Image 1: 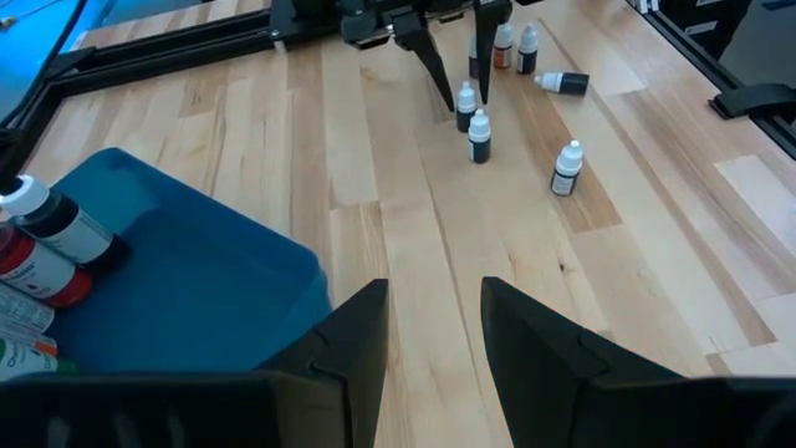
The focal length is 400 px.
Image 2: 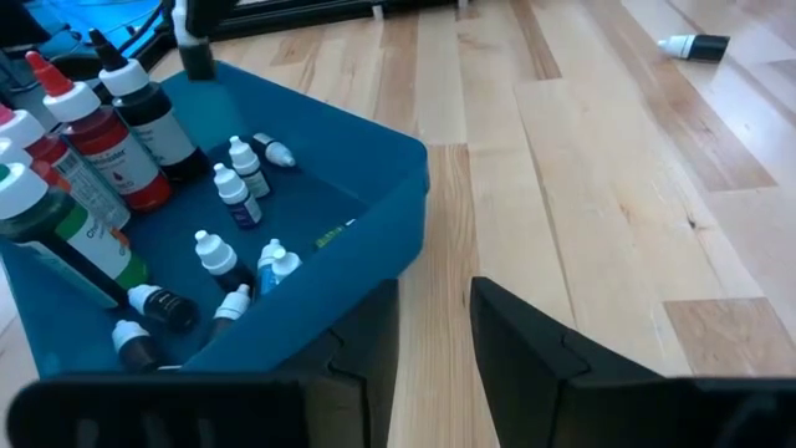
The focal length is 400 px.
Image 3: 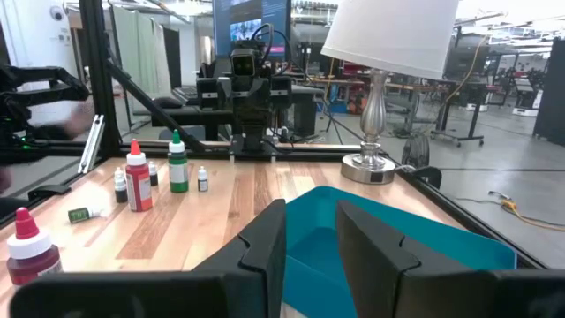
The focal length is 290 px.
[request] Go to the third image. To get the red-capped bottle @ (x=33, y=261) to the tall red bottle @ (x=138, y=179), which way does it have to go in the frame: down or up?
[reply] Up
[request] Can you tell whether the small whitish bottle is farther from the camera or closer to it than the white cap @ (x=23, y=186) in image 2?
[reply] Farther
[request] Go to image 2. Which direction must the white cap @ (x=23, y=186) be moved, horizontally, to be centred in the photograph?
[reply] Right
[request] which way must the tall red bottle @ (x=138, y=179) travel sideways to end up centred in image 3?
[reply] Right
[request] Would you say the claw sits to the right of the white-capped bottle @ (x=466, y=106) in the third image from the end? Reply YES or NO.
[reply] NO
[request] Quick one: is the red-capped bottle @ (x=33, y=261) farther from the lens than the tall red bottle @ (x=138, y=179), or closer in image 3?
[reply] Closer
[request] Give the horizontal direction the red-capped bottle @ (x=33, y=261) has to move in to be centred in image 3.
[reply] Right
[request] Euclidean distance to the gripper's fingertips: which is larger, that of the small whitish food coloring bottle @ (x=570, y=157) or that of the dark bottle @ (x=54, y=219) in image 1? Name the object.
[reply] The dark bottle
